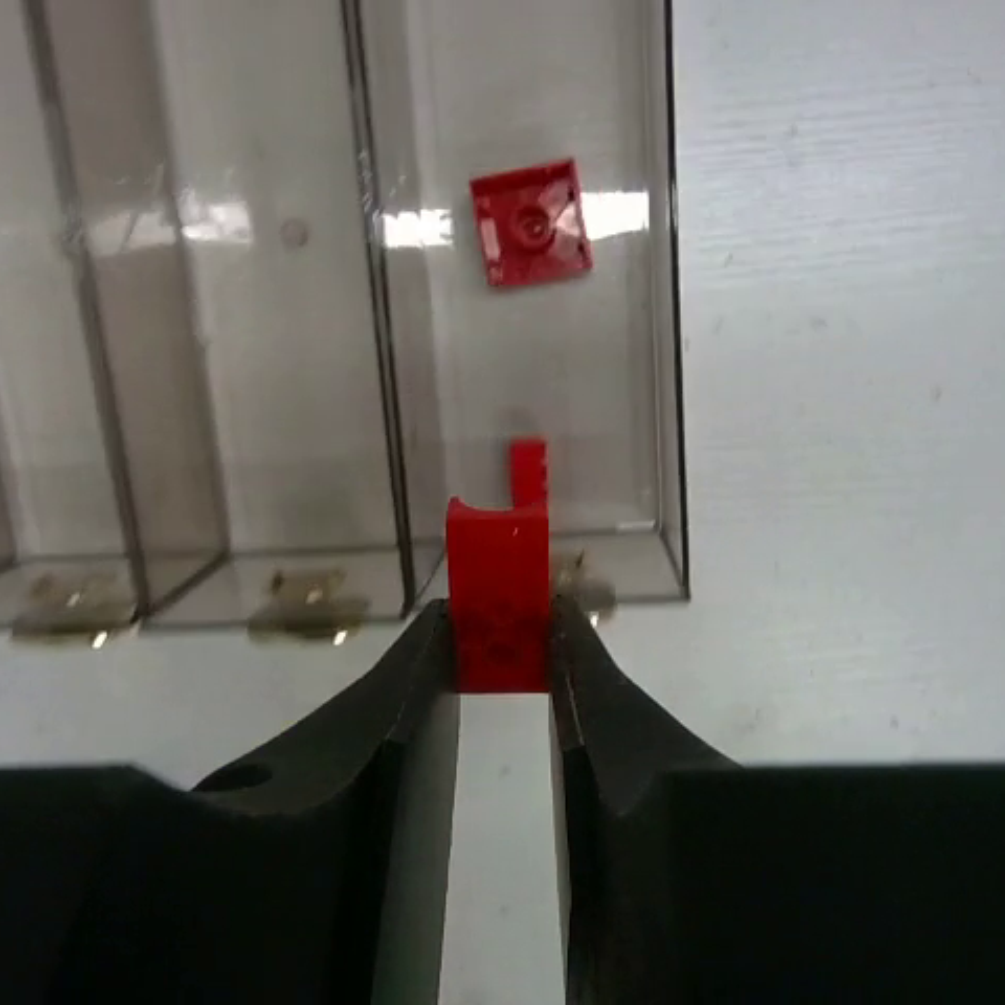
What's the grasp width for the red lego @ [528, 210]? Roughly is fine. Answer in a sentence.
Width-wise, the red lego @ [528, 210] comes in at 3 centimetres.
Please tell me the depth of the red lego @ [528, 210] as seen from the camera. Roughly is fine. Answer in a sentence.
The distance from the camera to the red lego @ [528, 210] is 25 centimetres.
